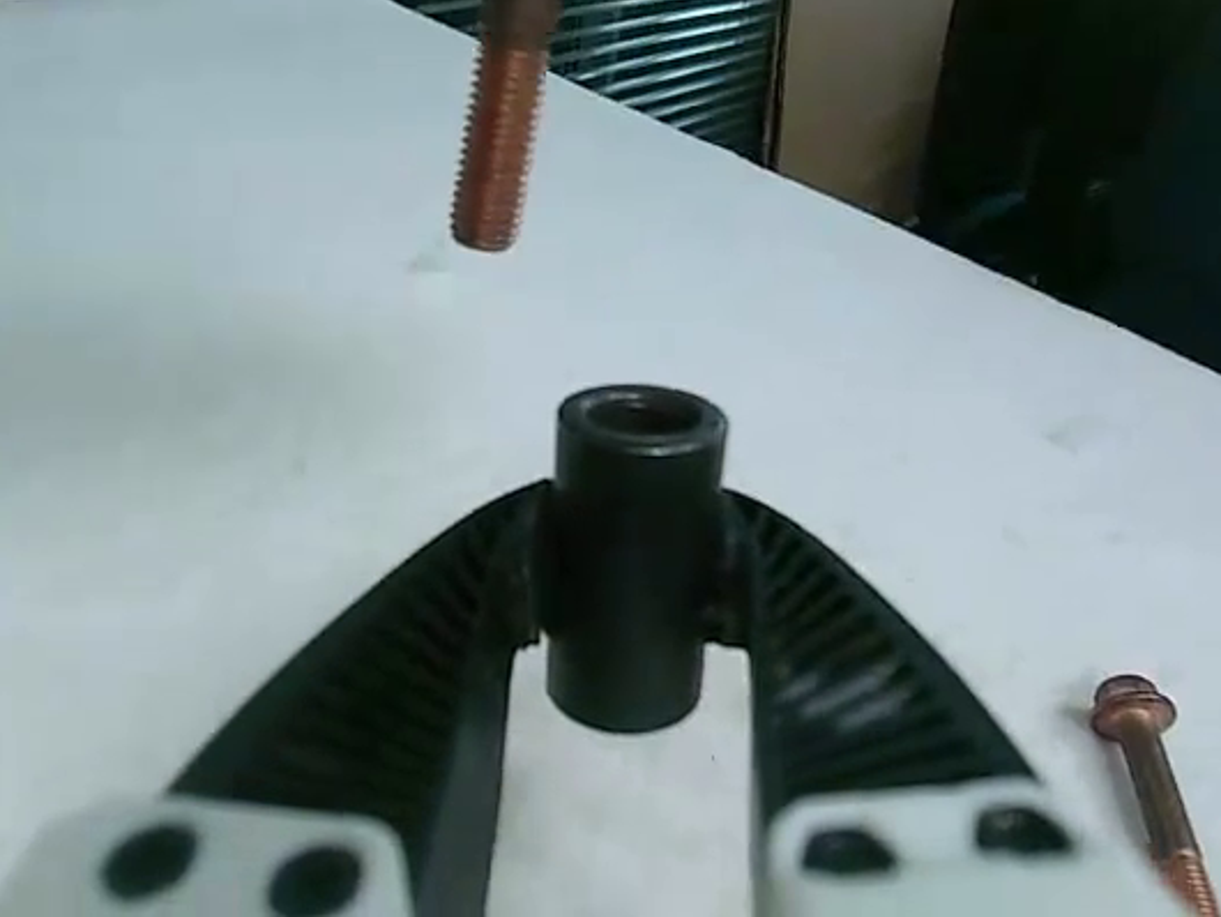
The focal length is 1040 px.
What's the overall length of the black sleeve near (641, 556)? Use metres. 0.041 m
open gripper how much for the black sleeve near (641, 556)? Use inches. 0.9 in
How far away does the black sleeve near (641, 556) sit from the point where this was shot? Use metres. 0.118 m
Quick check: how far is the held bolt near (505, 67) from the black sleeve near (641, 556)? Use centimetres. 5.9 cm
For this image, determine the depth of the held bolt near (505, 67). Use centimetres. 12.2 cm
